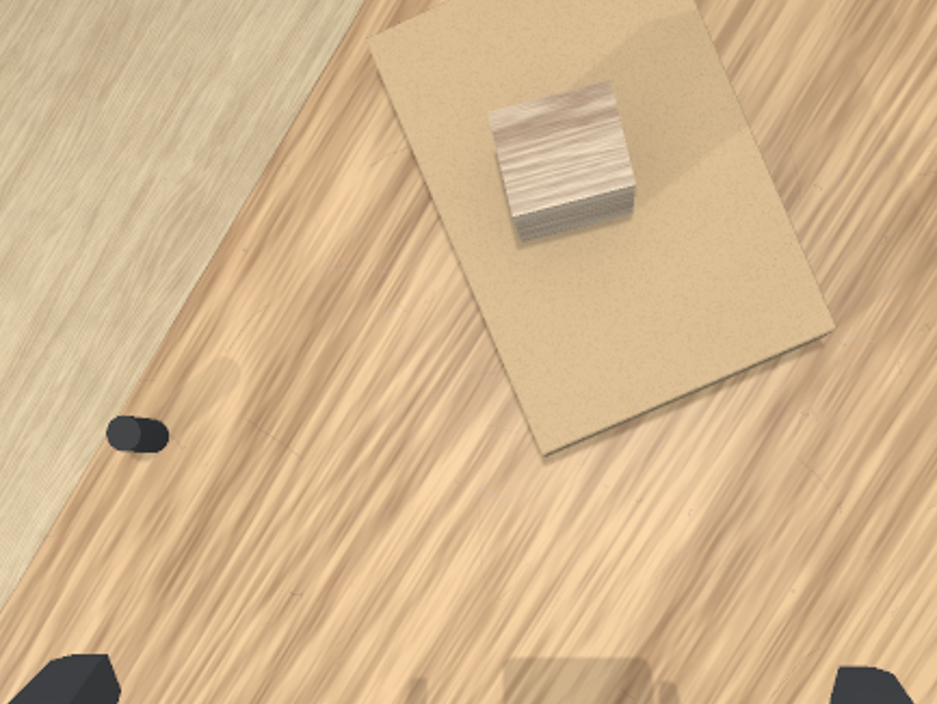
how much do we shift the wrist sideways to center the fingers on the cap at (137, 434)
Left: 0.190 meters
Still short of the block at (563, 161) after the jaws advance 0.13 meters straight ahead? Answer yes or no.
Yes
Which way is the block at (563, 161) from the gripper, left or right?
Right
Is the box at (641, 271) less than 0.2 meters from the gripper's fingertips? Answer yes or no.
No
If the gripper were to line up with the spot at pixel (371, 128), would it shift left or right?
Left
